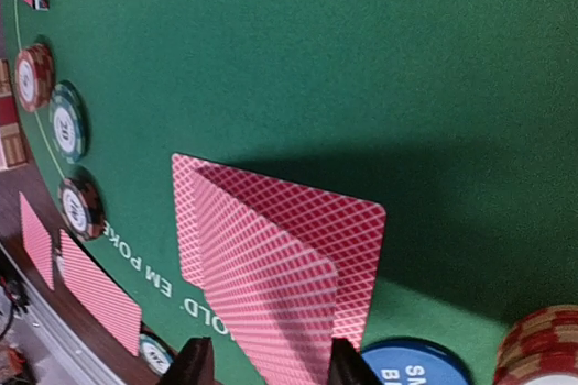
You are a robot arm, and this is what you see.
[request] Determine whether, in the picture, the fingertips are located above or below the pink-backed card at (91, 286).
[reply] below
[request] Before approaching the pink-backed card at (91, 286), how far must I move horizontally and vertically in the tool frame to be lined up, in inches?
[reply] 5in left and 4in down
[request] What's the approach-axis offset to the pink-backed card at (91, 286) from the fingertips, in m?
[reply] 0.12m
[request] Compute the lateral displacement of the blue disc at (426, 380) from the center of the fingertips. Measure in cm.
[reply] 5cm right
